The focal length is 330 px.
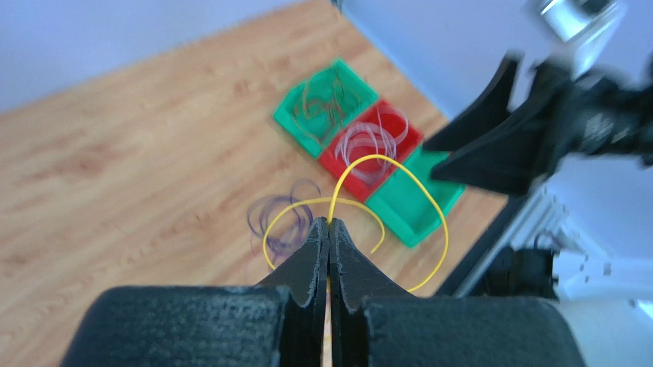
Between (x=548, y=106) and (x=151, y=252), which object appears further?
(x=151, y=252)

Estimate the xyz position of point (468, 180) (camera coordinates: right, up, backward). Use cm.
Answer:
(11.7, 0.6, -28.3)

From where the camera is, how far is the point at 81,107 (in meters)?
0.57

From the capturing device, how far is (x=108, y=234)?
0.50 metres

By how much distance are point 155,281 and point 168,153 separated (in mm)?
220

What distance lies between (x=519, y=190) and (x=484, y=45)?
56.0cm

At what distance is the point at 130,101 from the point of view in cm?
60.1

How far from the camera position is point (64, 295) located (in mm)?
457

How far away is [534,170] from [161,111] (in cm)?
60.2

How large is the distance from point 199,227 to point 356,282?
0.52 meters

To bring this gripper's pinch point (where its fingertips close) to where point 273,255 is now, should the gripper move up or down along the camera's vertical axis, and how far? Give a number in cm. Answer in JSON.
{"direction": "down", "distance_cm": 9.7}

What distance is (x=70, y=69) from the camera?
559 millimetres

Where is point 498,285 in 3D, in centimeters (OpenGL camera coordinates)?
(30.4, -17.9, -59.7)

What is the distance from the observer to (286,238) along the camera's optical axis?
0.58m

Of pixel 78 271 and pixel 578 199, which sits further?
pixel 578 199

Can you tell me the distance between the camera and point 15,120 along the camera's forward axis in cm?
53.3

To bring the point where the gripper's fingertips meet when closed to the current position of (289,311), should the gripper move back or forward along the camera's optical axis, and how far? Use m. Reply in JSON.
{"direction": "back", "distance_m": 0.112}

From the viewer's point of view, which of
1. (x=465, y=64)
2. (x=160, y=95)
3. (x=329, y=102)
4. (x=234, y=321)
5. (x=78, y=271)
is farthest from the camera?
(x=465, y=64)

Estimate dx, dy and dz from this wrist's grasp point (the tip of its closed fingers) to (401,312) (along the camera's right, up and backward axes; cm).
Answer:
(0.8, 0.7, 11.7)

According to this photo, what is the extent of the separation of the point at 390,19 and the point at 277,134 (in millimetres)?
455

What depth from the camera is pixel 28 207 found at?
48.8cm

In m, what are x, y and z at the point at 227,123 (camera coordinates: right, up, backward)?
(-0.200, 0.121, -0.636)

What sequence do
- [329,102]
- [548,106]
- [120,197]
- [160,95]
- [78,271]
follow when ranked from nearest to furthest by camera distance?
[548,106]
[78,271]
[120,197]
[160,95]
[329,102]

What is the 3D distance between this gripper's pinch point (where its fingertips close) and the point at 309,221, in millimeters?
455

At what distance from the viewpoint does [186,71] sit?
0.66 m

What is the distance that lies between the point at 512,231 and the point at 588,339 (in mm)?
248

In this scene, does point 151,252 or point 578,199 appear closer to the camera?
point 151,252
